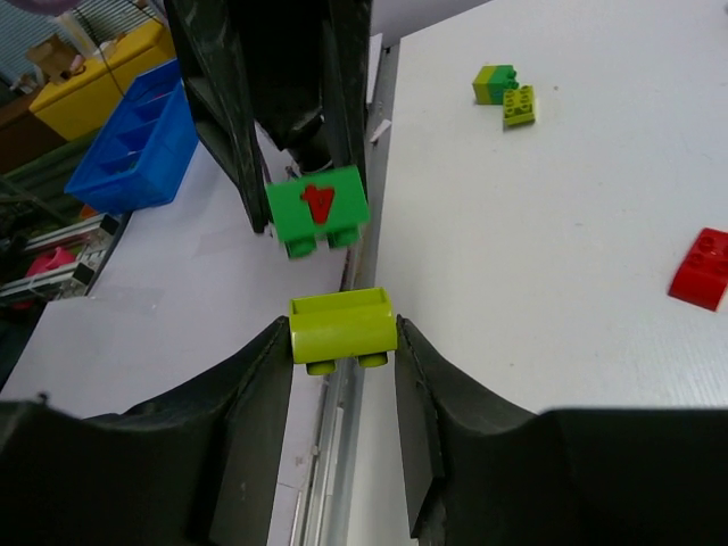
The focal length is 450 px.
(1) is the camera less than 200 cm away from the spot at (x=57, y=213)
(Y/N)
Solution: N.
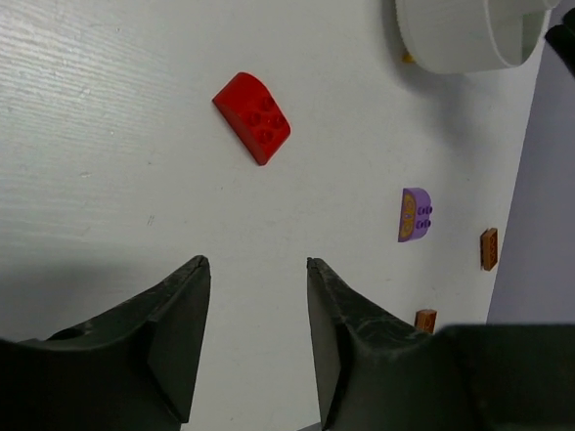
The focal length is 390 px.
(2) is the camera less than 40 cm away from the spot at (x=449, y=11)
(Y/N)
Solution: Y.
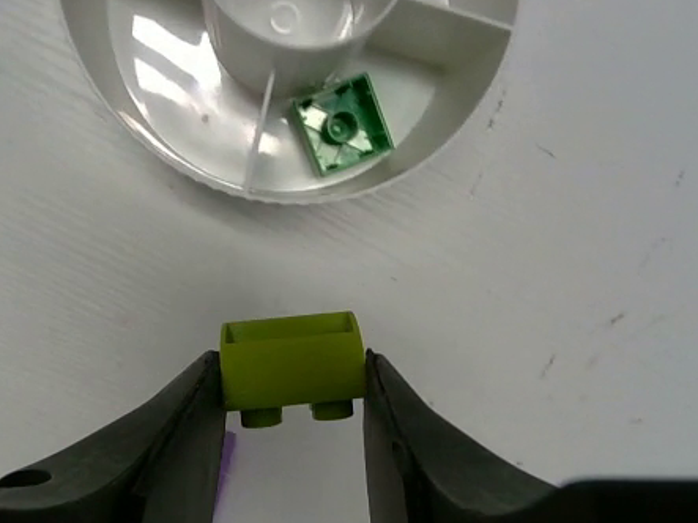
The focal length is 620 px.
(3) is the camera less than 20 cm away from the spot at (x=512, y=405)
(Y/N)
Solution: N.
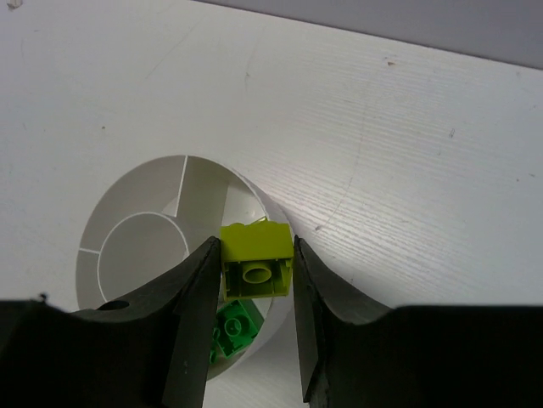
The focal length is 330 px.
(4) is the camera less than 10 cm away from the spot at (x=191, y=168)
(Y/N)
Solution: N.
